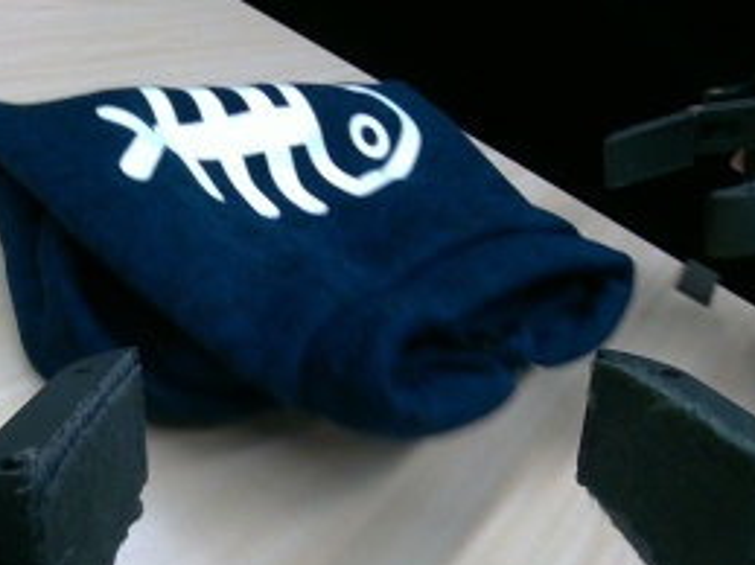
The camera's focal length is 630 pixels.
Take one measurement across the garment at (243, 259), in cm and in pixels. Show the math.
Real span ≈ 21.7 cm
Opposite edges: (4, 259), (628, 259)
Apparent span = 628 − 4 = 624 px
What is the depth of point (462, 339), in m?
0.178
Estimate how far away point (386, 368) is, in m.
0.144
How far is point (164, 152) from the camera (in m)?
0.202
